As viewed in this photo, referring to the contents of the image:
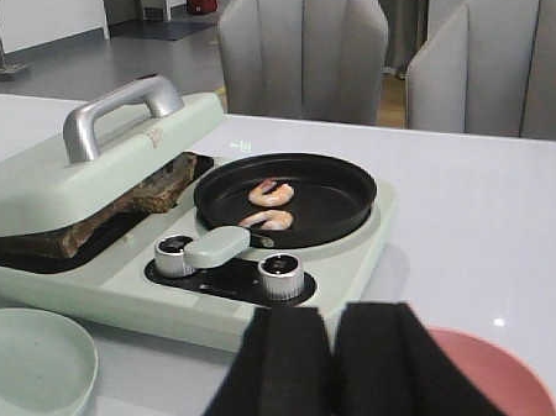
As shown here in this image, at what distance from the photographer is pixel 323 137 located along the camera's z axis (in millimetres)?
884

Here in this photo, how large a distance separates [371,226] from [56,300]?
0.833 ft

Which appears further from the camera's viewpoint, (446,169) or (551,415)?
(446,169)

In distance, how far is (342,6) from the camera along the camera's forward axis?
1.72 m

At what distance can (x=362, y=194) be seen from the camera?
0.55 meters

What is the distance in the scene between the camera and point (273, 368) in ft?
0.31

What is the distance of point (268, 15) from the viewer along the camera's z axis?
1765mm

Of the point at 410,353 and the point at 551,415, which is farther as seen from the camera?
the point at 551,415

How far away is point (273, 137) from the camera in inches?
35.08

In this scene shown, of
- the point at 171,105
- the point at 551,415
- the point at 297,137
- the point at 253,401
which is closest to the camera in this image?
the point at 253,401

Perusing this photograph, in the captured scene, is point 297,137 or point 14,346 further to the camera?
point 297,137

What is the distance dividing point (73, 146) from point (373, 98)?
1.35 metres

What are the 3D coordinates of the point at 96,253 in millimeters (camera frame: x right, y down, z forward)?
(-142, 36, 494)

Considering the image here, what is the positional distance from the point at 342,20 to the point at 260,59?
267 mm

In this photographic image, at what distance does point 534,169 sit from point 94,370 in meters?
0.58

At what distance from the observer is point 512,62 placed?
124.7cm

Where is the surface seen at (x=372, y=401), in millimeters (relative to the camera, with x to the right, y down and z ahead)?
(14, 28, 87)

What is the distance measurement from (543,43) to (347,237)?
946 millimetres

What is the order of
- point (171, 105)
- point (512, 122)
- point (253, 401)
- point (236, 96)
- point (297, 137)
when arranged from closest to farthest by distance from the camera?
1. point (253, 401)
2. point (171, 105)
3. point (297, 137)
4. point (512, 122)
5. point (236, 96)

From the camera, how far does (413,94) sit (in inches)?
48.62

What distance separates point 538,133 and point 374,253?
2.961ft

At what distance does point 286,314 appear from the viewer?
0.11 metres

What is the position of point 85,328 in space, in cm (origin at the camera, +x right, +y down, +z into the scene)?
(-15.3, 9.6, 50.5)
